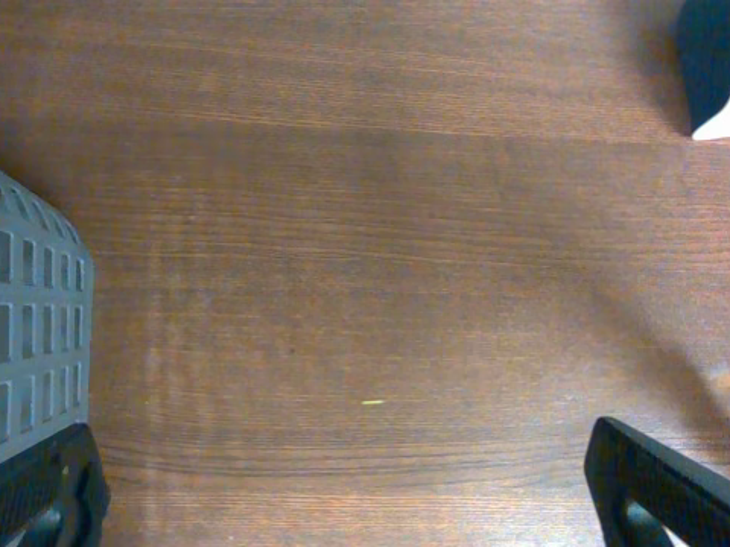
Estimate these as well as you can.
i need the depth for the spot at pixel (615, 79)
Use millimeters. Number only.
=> 419
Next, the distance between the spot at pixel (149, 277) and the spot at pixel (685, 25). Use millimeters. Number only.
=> 479
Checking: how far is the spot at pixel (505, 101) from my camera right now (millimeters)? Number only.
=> 409
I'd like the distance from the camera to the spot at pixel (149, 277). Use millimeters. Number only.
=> 368
